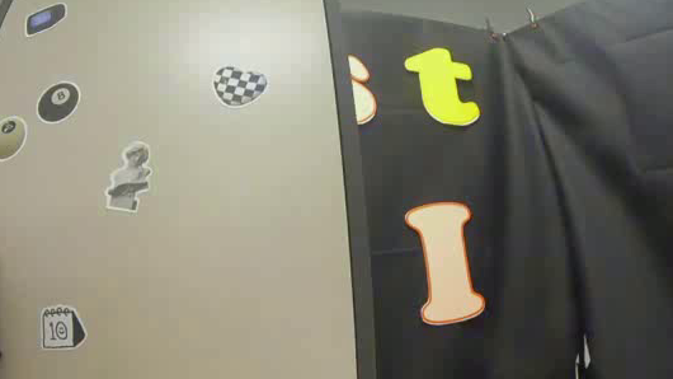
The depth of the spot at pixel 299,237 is 319 mm.
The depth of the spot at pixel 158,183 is 308 mm.
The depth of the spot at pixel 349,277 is 317 mm.
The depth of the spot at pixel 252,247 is 310 mm.
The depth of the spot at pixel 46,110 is 301 mm.
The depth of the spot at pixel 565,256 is 805 mm.
